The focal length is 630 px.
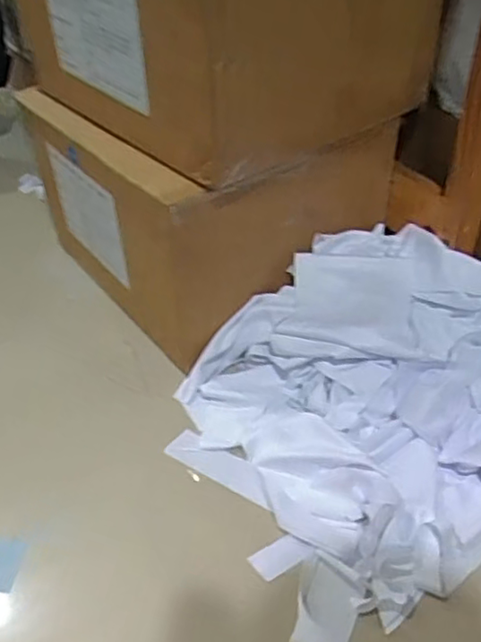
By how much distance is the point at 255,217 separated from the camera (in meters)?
0.760

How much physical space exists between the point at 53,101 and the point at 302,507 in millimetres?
624

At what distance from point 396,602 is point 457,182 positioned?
53.4cm

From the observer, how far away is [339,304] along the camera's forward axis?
0.804 m

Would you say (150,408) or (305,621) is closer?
(305,621)

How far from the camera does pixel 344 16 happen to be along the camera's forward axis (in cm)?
70.2

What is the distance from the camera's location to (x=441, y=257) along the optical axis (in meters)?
0.825

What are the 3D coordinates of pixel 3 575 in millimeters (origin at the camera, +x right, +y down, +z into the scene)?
(-250, 267, 629)

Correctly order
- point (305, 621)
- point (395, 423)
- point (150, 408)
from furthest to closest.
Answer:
1. point (150, 408)
2. point (395, 423)
3. point (305, 621)

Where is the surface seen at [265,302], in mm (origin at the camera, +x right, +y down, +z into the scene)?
(33, -21, 843)

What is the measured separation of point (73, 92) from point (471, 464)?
26.45 inches

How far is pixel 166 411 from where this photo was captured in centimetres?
81.1

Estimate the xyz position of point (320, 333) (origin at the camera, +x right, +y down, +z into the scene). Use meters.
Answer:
(0.098, 0.018, 0.786)

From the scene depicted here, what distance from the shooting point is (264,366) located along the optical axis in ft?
2.741

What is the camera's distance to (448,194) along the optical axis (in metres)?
0.866

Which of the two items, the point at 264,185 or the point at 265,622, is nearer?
the point at 265,622

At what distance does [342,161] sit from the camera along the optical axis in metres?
0.810

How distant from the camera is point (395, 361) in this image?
0.764 m

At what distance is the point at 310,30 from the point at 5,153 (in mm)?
887

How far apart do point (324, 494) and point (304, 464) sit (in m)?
0.043

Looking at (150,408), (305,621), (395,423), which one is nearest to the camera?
(305,621)

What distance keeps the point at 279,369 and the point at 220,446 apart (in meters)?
0.136
